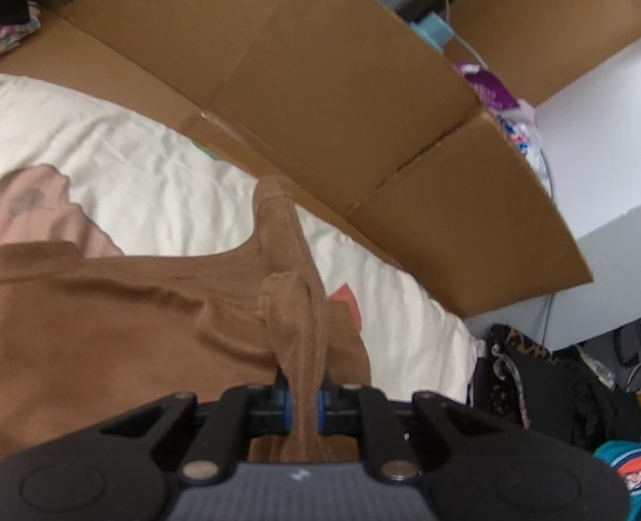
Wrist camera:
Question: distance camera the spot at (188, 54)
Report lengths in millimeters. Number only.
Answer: 310

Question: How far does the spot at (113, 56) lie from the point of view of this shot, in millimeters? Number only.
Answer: 308

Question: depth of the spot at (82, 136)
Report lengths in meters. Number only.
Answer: 0.225

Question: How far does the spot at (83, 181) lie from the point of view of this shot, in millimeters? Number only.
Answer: 214

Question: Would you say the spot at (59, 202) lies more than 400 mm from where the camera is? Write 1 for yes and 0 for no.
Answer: 0

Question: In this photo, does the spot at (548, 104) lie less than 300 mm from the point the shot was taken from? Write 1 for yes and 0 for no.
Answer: 0

